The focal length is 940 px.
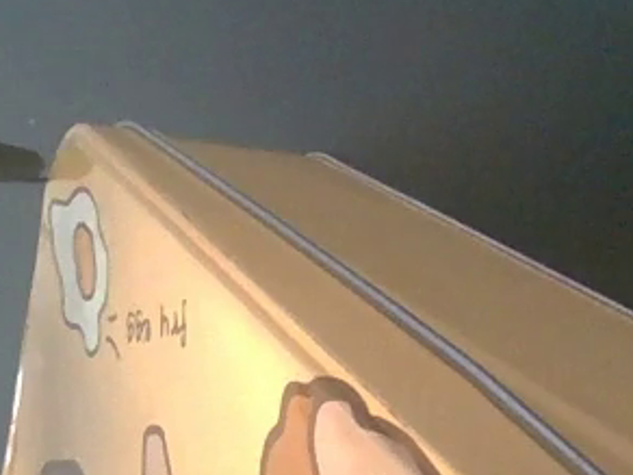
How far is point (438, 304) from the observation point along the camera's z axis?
0.121 metres

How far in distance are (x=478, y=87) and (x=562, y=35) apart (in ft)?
0.067

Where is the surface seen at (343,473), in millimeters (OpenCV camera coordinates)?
(3, 26, 103)

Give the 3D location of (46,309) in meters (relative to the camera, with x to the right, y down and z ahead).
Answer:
(-0.058, 0.015, 0.200)

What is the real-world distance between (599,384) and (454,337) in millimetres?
17

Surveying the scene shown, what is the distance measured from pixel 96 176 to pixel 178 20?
12.5 cm

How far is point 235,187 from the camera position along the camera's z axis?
157mm

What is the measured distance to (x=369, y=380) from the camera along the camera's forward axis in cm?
10.1

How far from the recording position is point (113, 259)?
16.6 centimetres

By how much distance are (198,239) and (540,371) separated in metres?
0.055

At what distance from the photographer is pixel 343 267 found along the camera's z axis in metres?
0.127

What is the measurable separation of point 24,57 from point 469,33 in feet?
0.874

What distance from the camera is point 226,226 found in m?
0.140

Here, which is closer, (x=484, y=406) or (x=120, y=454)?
(x=484, y=406)

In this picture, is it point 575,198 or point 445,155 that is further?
point 445,155

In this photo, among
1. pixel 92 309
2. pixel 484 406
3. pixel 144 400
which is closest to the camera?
pixel 484 406

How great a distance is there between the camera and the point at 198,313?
5.34 inches

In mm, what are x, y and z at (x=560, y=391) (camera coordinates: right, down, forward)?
(26, 17, 101)

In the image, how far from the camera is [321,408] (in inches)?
4.23

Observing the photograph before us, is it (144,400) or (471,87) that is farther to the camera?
(471,87)

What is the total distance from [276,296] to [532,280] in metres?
0.047

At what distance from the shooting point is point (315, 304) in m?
0.118

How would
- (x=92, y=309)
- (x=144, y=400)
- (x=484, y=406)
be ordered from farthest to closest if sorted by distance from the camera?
(x=92, y=309)
(x=144, y=400)
(x=484, y=406)
